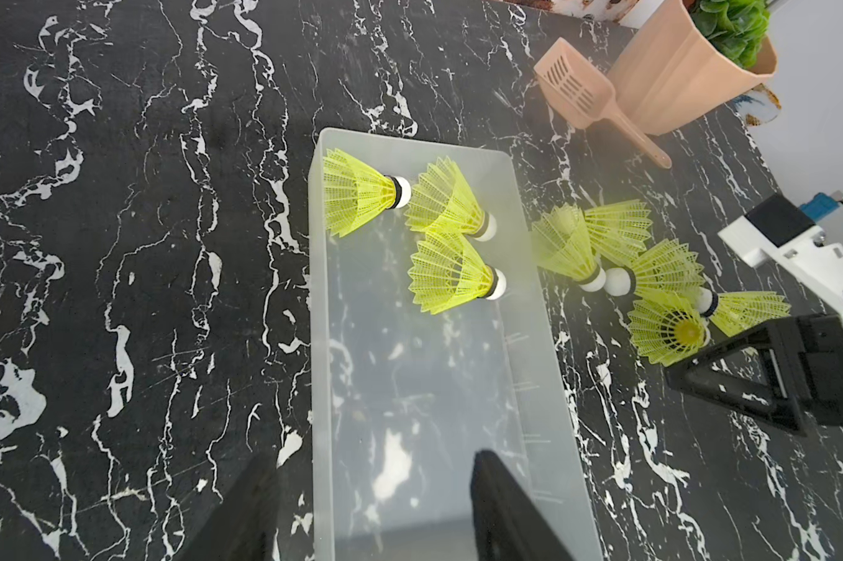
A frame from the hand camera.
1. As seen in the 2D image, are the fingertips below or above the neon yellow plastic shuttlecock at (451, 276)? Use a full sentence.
In the 2D image, the fingertips are below the neon yellow plastic shuttlecock at (451, 276).
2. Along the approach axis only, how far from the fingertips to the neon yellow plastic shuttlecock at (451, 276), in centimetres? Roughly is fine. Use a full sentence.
Only counting the approach direction, the neon yellow plastic shuttlecock at (451, 276) is forward of the fingertip plane by 21 cm.
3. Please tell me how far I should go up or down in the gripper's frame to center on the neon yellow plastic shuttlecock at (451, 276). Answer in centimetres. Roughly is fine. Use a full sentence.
For the arm to point straight at the neon yellow plastic shuttlecock at (451, 276), its up/down shift in the end effector's frame is 8 cm down.
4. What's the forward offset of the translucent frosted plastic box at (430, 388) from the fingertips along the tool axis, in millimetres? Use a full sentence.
Projected onto the approach axis, the distance from the fingertips to the translucent frosted plastic box at (430, 388) comes to 174 mm.
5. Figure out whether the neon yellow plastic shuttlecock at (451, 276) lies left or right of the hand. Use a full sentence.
For alignment with the neon yellow plastic shuttlecock at (451, 276), the direction of travel is right.
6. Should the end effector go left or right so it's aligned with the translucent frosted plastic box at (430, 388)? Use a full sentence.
Horizontally, the translucent frosted plastic box at (430, 388) is offset from the gripper to the right.
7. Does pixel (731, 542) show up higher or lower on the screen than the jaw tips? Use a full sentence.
In the frame, pixel (731, 542) appears lower than the jaw tips.
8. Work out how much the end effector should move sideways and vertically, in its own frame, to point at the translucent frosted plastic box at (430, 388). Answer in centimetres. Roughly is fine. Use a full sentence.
In gripper coordinates, pointing the fingers straight at the translucent frosted plastic box at (430, 388) calls for a shift of 4 cm right and 15 cm down.
